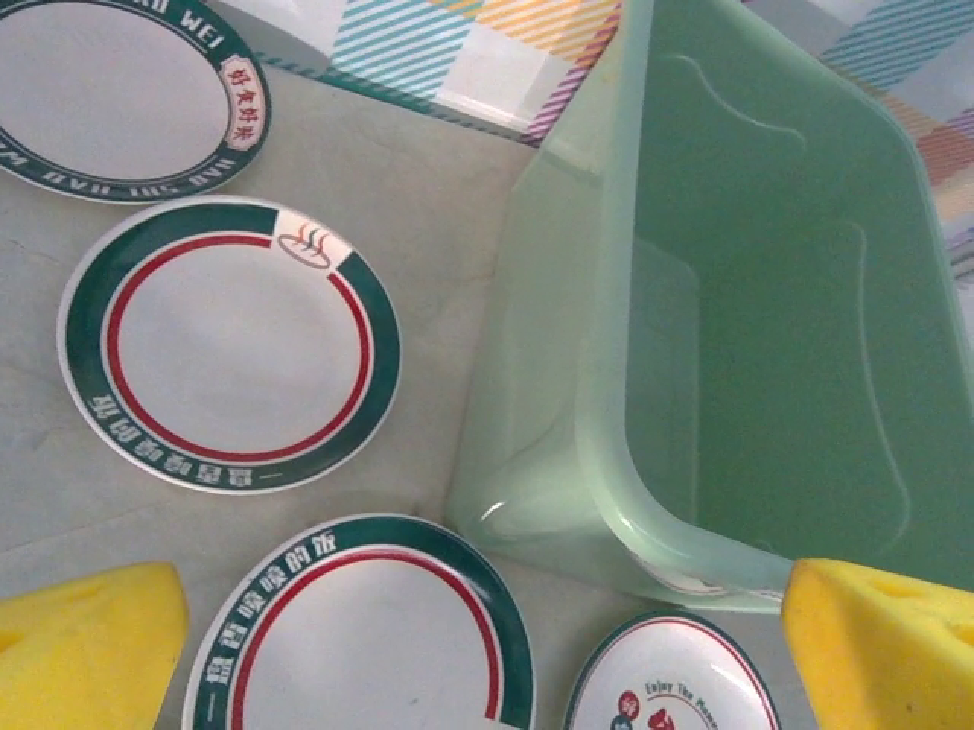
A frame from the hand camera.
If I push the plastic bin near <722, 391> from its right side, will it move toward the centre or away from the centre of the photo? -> toward the centre
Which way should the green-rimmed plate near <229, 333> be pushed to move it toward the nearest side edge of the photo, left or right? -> left
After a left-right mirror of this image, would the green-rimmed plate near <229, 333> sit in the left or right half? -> right
